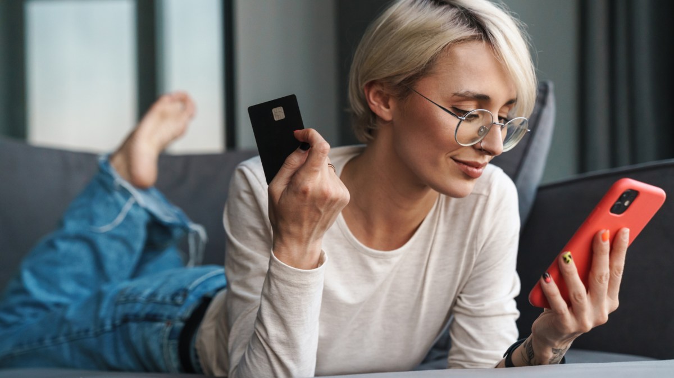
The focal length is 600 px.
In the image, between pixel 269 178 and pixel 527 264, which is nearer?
pixel 269 178

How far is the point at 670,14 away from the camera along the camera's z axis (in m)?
1.92

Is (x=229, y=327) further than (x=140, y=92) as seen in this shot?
No

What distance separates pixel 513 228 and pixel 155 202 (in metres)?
0.99

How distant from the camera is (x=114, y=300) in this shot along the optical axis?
1.38 metres

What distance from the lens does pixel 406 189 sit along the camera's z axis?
1.05 metres

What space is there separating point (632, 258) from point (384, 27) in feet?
2.04

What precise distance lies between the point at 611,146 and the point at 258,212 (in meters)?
1.54

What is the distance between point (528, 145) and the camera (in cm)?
135

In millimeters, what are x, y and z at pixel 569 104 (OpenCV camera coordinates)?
(841, -306, 2164)

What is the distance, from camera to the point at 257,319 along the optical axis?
84cm

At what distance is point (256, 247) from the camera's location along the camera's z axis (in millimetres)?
994

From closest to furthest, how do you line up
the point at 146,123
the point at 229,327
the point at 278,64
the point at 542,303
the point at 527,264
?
1. the point at 542,303
2. the point at 229,327
3. the point at 527,264
4. the point at 146,123
5. the point at 278,64

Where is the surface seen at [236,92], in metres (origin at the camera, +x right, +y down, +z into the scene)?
(-0.51, -0.49, 3.07)

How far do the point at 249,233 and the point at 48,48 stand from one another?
300cm

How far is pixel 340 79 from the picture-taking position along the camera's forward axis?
304 cm

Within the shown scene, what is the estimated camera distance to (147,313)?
1308 millimetres

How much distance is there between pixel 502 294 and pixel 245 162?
1.67ft

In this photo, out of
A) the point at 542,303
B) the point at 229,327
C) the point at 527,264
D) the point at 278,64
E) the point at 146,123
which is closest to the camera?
the point at 542,303

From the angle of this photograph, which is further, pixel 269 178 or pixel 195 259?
pixel 195 259

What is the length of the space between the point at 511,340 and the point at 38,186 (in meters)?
1.42

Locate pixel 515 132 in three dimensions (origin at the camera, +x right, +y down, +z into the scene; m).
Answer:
(0.29, -0.09, 0.98)

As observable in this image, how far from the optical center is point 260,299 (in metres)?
0.90
